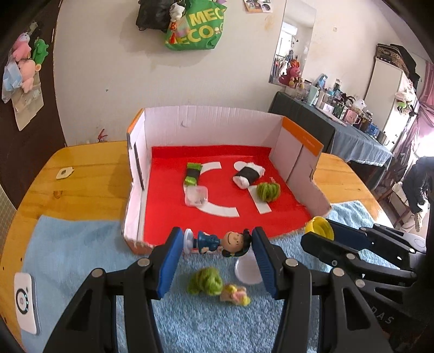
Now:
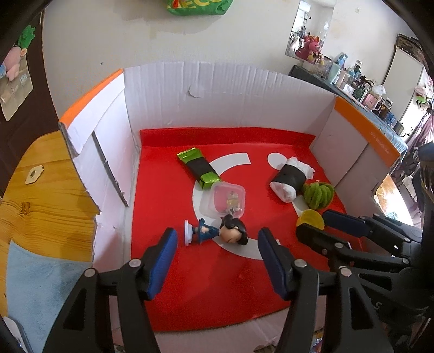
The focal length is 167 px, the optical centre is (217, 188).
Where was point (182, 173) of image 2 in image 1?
[177, 175]
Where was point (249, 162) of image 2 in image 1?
[220, 167]
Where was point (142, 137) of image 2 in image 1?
[153, 151]
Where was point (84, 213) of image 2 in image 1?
[113, 195]
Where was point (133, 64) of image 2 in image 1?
[135, 93]
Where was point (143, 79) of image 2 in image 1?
[155, 115]
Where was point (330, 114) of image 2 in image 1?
[280, 131]
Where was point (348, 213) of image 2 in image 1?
[296, 198]
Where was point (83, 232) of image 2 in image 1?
[112, 204]
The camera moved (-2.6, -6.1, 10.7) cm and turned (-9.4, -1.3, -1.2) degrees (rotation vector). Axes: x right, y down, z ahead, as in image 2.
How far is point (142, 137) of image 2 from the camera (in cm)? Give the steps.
In image 1: (153, 151)
Lens distortion: too large to triangulate
Depth: about 18.1 cm
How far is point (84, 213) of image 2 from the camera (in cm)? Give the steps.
In image 1: (113, 195)
Lens distortion: too large to triangulate
Depth: about 14.0 cm
